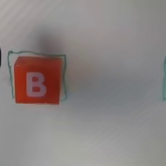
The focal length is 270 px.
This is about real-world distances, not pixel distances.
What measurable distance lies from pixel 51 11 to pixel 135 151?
131mm

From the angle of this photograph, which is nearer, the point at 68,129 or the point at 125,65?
the point at 125,65

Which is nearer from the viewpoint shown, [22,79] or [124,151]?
[22,79]

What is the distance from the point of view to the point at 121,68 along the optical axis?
19.0 centimetres

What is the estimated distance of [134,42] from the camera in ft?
0.594

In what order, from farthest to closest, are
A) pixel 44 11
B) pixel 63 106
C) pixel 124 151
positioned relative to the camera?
pixel 124 151
pixel 63 106
pixel 44 11

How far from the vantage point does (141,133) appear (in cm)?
21.4

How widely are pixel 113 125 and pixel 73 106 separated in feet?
0.116

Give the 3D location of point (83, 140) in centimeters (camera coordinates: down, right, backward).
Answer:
(4.5, 0.0, -21.6)

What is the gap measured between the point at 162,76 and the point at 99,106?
5.0cm

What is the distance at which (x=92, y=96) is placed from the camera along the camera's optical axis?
0.650 ft

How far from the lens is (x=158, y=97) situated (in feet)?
0.658

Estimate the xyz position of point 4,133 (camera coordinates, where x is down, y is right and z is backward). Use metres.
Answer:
(0.039, -0.061, -0.210)

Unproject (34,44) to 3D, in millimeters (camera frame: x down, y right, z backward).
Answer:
(-26, -33, -179)

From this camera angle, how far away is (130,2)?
16.9 cm

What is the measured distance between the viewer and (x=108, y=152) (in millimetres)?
221

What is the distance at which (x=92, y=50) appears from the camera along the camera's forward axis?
0.598ft

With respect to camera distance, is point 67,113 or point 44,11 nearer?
point 44,11

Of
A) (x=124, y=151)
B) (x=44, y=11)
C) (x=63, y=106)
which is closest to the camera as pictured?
(x=44, y=11)

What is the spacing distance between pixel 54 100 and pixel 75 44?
0.132 feet

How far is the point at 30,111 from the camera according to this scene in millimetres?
202

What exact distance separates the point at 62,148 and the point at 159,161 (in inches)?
3.21
